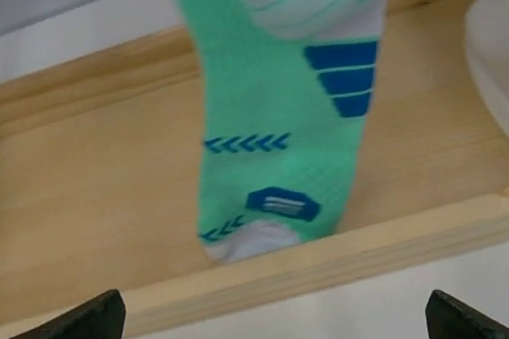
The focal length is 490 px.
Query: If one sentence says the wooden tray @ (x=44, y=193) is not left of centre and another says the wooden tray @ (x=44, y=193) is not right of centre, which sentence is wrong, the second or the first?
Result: the first
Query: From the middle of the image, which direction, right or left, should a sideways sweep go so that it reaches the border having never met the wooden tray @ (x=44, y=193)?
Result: right
